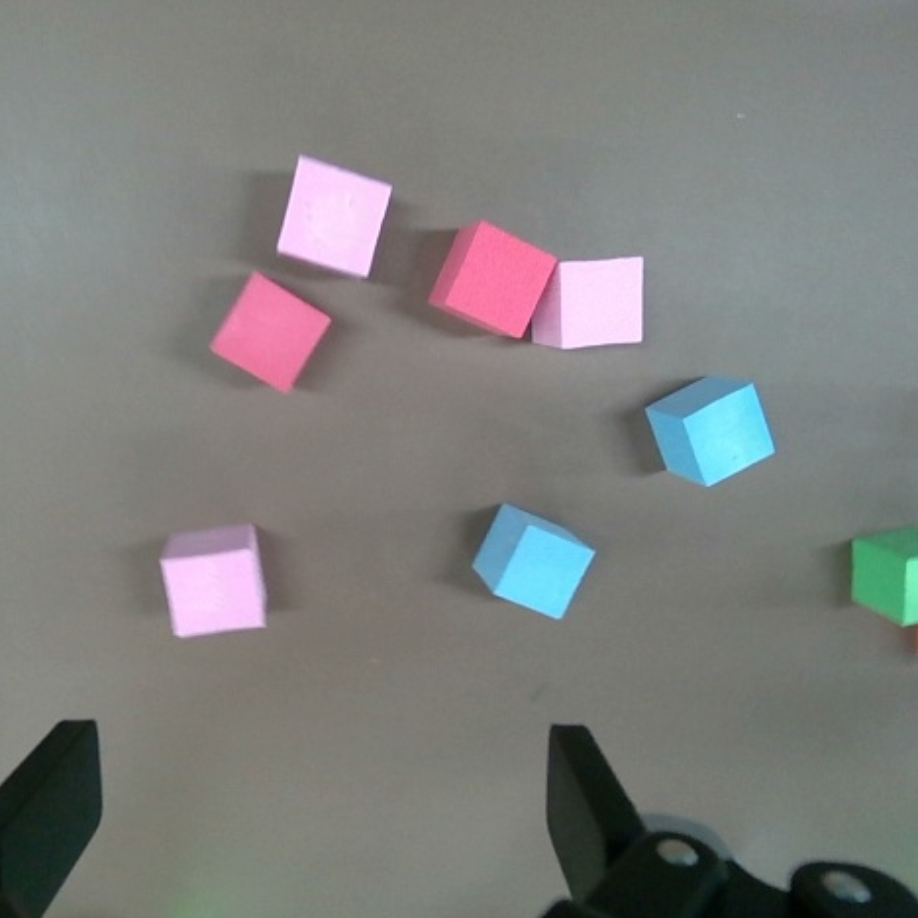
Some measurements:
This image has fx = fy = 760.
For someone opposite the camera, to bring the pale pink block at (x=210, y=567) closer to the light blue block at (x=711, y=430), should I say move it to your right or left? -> left
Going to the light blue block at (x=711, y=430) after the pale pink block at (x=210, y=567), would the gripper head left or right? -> right
